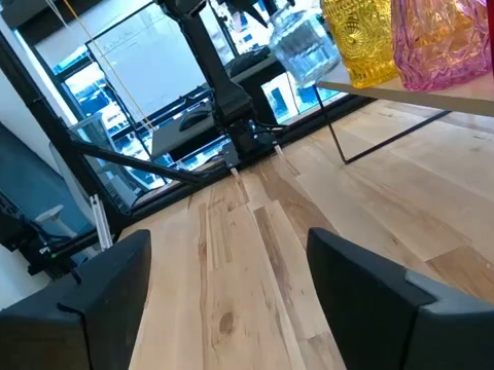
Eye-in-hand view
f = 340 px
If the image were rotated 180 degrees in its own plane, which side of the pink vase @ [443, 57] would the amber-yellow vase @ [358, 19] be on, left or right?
right
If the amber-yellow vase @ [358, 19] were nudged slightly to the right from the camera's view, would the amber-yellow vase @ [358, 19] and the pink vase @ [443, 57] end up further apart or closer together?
closer together
